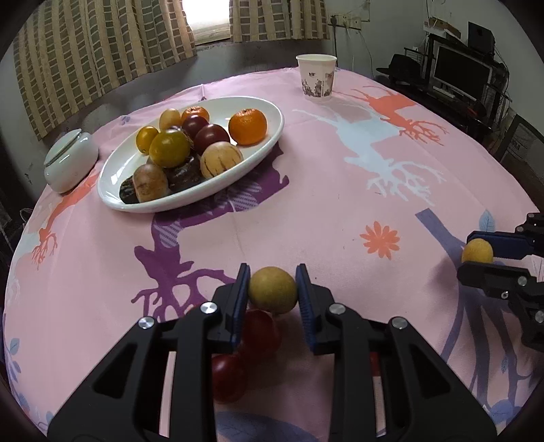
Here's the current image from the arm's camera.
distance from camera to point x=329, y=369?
3.8 inches.
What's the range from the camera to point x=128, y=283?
5.6 inches.
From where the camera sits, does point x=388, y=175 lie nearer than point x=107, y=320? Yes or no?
No.
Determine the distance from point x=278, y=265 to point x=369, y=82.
19.1 inches.
